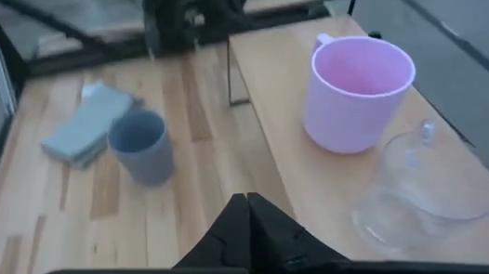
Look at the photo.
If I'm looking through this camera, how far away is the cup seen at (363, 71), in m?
Looks like 0.306 m.
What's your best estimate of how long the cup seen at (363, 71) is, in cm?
11.3 cm, roughly.
